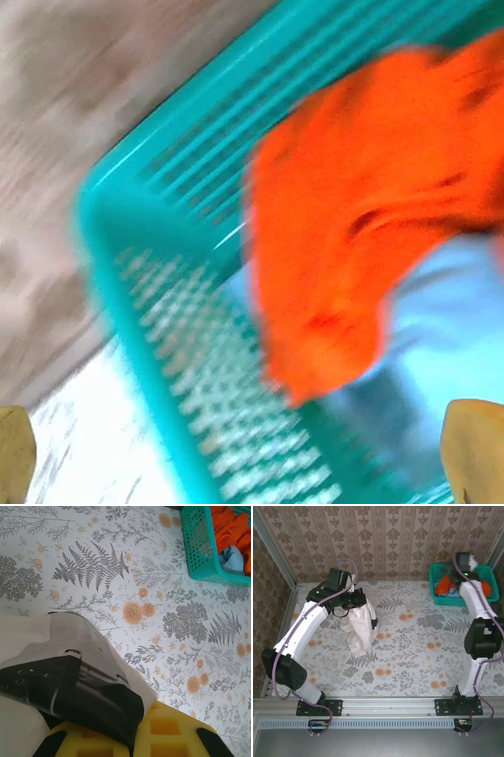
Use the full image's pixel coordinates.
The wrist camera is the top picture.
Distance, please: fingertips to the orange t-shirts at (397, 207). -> about 0.187 m
